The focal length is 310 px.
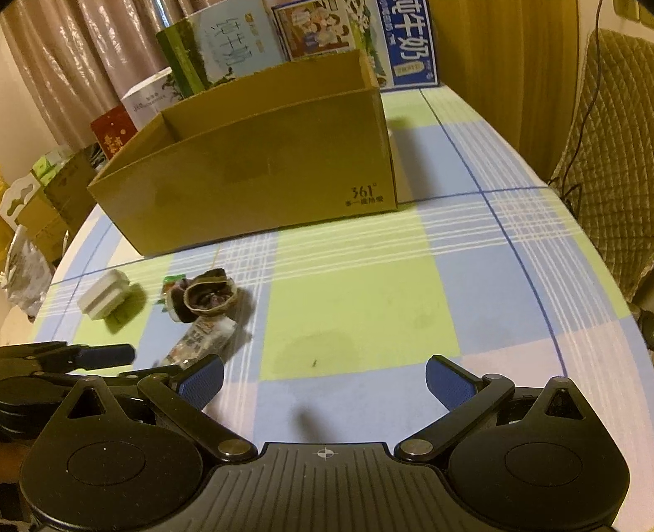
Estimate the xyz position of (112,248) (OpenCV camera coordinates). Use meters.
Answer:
(-0.352, -0.034, 0.423)

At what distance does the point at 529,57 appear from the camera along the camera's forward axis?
1.710 feet

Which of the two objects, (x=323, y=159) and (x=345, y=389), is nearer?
(x=345, y=389)

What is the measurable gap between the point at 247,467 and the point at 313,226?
11.35 inches

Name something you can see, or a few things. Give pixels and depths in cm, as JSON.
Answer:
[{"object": "desk", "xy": [471, 286], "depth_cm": 23.1}]

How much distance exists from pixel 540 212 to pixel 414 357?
0.208 meters

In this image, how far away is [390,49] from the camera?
47.8cm

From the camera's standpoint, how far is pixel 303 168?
0.273 meters

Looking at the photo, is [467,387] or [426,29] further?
[426,29]

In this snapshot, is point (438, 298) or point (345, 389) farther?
point (438, 298)

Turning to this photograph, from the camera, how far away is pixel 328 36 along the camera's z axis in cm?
46.7

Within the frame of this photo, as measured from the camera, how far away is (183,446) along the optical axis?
0.051 m

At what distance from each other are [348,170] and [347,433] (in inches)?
8.53

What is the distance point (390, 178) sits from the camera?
0.280 metres

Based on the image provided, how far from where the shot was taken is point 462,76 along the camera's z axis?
587 mm

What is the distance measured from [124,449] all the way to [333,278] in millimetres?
234

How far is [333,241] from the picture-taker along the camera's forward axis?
30.3 cm

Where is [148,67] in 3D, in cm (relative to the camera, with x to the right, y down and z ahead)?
(-89.5, -101.8, 114.0)
